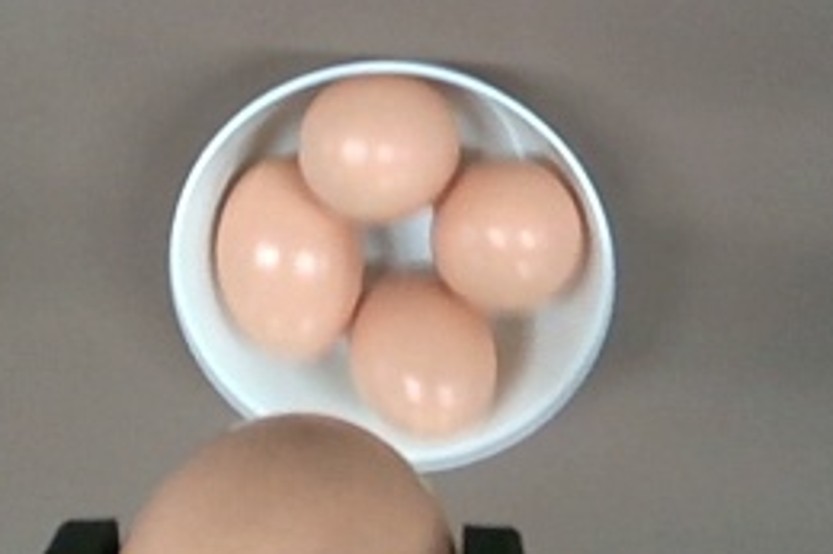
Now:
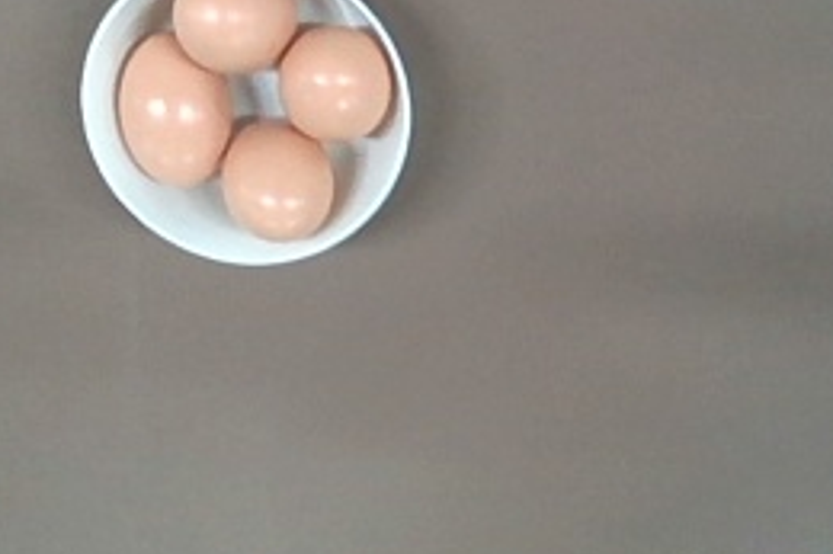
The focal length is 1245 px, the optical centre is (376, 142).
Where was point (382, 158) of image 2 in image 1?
[566, 329]
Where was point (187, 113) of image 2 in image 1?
[307, 263]
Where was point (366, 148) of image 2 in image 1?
[543, 313]
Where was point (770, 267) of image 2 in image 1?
out of view
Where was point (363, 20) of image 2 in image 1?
[541, 147]
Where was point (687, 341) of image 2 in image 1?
out of view
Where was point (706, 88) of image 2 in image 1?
out of view
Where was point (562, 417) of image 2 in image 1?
out of view
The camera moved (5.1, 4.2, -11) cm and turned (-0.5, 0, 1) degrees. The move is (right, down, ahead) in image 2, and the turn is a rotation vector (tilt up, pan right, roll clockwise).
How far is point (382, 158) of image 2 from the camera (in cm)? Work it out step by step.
In image 1: (566, 329)
Lens distortion: small
Without the rotation = (566, 329) rotated by (0.5, 0, -1) degrees = (569, 315)
Parallax in x = 569 - 382 = 187 px
Pixels from centre = 569 - 376 = 193 px
Depth = (focal length · move right - pixels from centre · move ahead) / parallax = (1245 · 5.1 - 193 · (-11)) / 187 = (6349.5 - (-2123)) / 187 = 8472.5 / 187 = 45.3 cm
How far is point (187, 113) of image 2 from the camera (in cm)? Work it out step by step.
In image 1: (307, 263)
Lens distortion: small
Without the rotation = (307, 263) rotated by (0.5, 0, -1) degrees = (309, 253)
Parallax in y = 253 - 113 = 140 px
Pixels from centre = 253 - 142 = 111 px
Depth = (focal length · move down - pixels from centre · move ahead) / parallax = (1245 · 4.2 - 111 · (-11)) / 140 = (5229 - (-1221)) / 140 = 6450 / 140 = 46.1 cm
